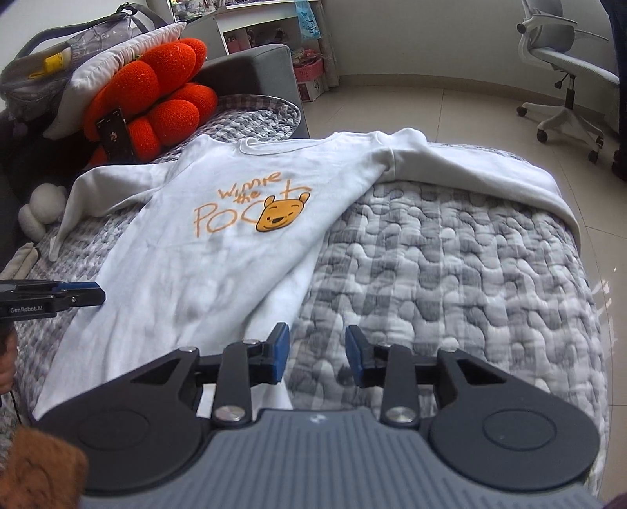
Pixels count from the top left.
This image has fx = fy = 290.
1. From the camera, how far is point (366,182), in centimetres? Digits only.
26.4
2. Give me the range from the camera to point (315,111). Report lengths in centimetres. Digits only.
162.1
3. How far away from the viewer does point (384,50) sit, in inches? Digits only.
62.0
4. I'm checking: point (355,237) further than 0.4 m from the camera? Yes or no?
no
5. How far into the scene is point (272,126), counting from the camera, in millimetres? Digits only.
627
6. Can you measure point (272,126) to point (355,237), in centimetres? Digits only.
50.6
